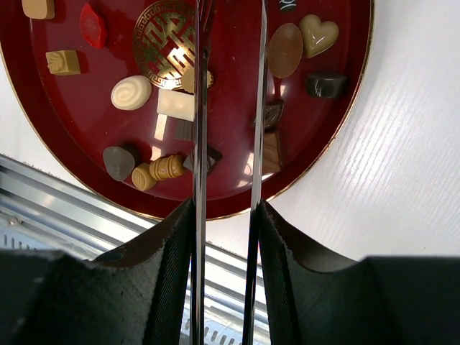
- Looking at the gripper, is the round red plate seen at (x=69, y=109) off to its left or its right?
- left
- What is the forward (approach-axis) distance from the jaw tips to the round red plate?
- 13.9 centimetres
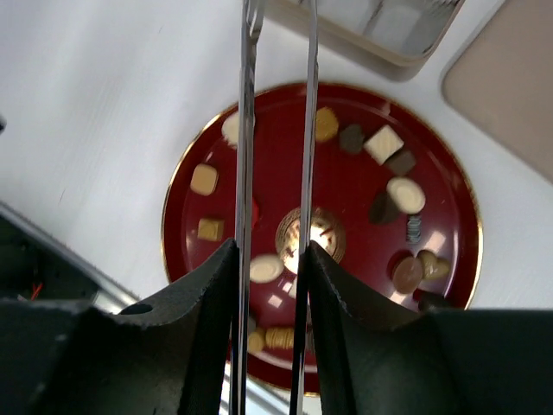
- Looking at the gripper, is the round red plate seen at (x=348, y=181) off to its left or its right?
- right
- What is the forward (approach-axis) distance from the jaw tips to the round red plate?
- 14.6 centimetres
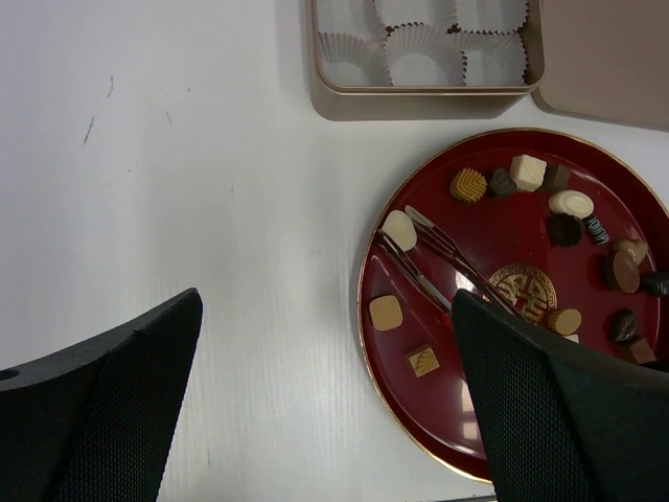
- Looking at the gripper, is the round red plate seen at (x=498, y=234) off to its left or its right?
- right
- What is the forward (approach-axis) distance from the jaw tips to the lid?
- 31.7 centimetres
